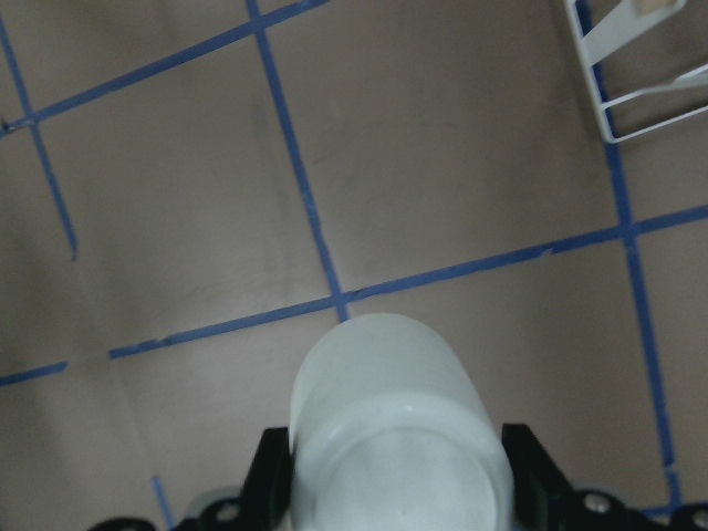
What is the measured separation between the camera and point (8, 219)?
0.515 metres

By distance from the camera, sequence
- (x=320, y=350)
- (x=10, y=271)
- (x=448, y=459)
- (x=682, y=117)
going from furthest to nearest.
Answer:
(x=10, y=271)
(x=682, y=117)
(x=320, y=350)
(x=448, y=459)

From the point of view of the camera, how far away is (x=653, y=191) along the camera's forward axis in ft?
1.255

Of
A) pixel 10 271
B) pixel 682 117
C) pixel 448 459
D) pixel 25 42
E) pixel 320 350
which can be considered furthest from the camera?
pixel 10 271

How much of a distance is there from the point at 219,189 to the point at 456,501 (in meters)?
0.382

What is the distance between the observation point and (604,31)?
0.991ft

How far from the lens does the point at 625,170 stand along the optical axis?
15.11 inches

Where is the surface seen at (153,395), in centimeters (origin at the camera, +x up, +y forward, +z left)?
(-13.2, 52.1, 20.6)

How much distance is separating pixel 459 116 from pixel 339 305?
0.617ft

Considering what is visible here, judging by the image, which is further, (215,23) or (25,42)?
(25,42)

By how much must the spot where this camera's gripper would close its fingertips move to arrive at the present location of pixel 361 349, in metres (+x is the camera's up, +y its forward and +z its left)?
(0.031, 0.006, 0.010)

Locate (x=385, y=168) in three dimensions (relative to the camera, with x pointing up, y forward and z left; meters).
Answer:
(0.080, 0.423, -0.024)

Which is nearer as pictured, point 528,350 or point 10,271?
point 528,350

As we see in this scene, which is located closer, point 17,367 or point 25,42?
point 25,42

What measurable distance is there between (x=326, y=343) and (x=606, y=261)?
29.8 cm

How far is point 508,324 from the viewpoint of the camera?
42.8cm

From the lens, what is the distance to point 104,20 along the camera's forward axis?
449 mm

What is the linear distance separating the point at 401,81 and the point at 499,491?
34.2cm

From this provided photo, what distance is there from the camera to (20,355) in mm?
547

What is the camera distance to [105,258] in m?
0.500

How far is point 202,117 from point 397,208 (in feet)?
0.616

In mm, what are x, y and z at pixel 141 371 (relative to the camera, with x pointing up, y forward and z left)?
(-106, 518, 217)

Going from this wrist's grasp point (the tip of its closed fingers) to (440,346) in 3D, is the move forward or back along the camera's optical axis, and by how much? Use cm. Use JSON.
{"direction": "forward", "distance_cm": 2.2}

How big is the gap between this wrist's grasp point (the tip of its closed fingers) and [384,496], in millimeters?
31

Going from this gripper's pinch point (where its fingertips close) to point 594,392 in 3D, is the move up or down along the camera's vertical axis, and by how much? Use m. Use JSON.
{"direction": "down", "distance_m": 0.047}

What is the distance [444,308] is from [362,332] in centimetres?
26.6

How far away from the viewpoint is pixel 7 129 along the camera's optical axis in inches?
19.45
